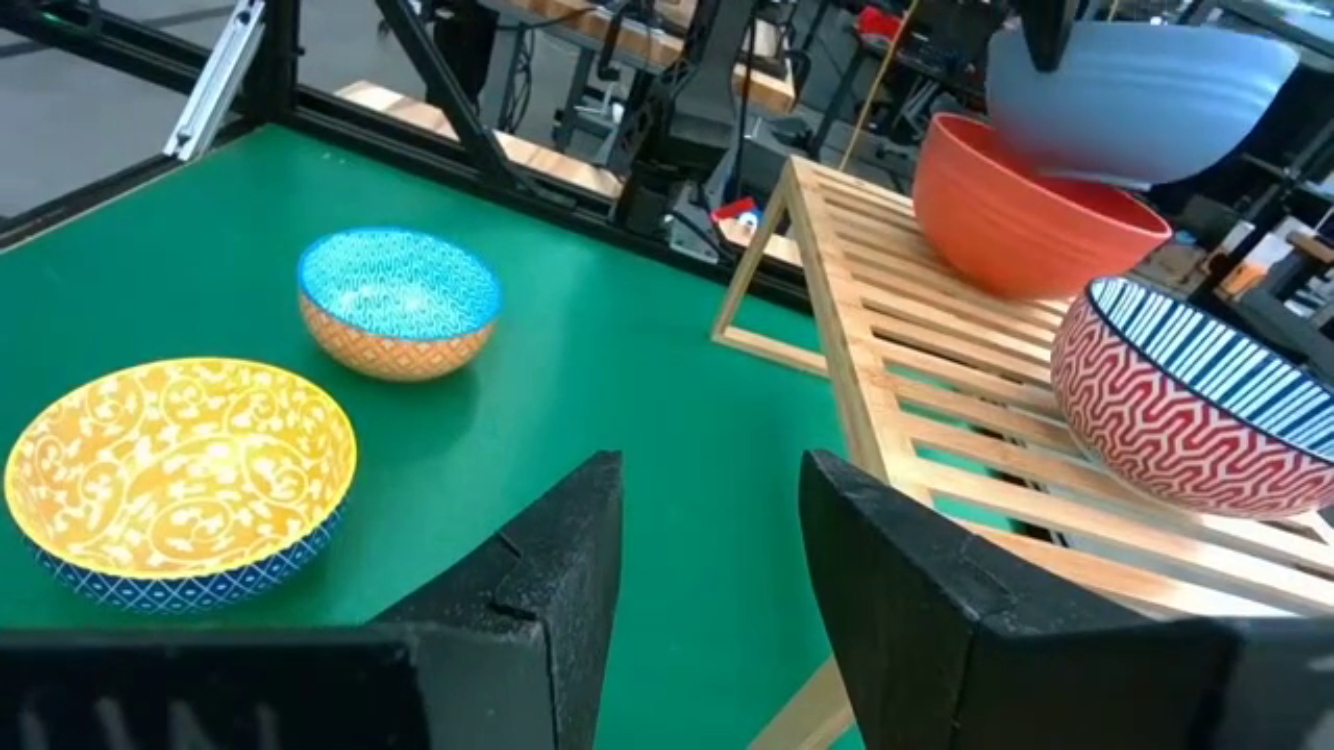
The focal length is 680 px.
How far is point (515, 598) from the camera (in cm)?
6.2
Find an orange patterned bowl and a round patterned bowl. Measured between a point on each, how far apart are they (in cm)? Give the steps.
Orange patterned bowl: pixel (1030, 232), depth ≈ 36.8 cm
Round patterned bowl: pixel (178, 469), depth ≈ 32.0 cm
Difference across the image ≈ 44.6 cm
Depth difference = 36.8 - 32.0 = 4.8 cm
Distance = sqrt(difference across the image^2 + depth difference^2) = sqrt(44.6^2 + 4.8^2) = 44.9 cm
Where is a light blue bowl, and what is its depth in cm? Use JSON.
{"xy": [1155, 96], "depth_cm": 33.8}
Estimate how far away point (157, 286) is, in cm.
42.9
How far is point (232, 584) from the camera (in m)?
0.254
